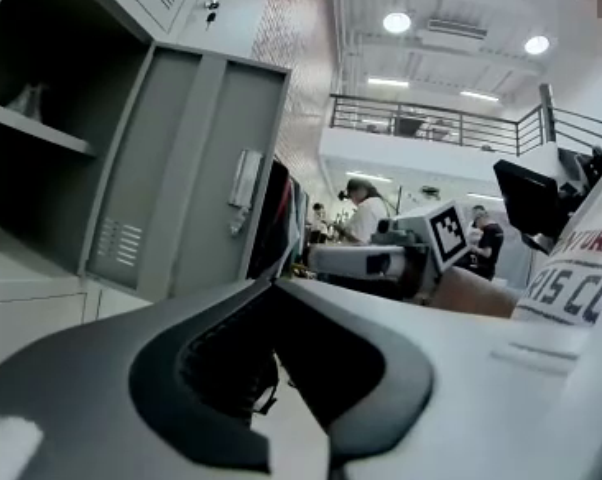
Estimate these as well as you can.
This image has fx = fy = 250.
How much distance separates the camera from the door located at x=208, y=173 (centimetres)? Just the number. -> 34.9
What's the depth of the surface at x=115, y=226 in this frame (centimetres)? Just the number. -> 33.6
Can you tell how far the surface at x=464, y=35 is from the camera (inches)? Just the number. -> 143.3
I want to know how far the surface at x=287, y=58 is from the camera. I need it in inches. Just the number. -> 77.1
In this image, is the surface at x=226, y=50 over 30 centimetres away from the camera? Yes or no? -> Yes
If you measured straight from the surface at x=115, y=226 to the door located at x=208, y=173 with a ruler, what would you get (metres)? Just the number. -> 0.176
